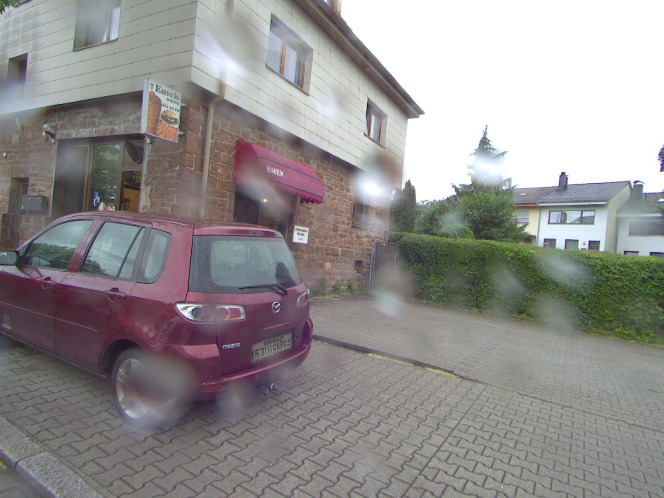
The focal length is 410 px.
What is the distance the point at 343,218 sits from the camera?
12581 millimetres

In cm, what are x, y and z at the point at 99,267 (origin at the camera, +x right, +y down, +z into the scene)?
(-198, 16, 360)

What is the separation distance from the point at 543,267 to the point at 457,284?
2.44m

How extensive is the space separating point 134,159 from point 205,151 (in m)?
1.87

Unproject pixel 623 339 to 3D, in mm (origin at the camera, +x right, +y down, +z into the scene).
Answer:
(7350, 2197, 9934)

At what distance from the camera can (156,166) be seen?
26.3ft

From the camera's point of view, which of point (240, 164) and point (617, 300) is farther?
point (617, 300)

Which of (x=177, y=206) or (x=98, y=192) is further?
(x=98, y=192)

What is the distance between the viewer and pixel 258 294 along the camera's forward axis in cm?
321

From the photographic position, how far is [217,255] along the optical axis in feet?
10.2

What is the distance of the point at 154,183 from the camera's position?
803 centimetres

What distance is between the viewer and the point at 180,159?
767cm

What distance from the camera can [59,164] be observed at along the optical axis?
32.8 ft

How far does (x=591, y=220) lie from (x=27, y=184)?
40.8 metres

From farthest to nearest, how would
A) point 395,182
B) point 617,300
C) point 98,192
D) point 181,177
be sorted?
1. point 395,182
2. point 617,300
3. point 98,192
4. point 181,177

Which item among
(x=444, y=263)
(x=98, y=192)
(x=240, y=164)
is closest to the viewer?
(x=240, y=164)

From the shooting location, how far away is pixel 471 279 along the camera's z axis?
479 inches

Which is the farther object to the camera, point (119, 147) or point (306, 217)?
point (306, 217)

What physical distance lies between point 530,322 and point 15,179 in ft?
46.5

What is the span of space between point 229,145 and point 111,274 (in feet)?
17.4

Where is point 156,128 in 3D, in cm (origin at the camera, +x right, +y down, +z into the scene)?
(-300, -197, 722)

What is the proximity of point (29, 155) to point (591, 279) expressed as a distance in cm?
1480

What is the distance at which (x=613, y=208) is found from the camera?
36.2 metres
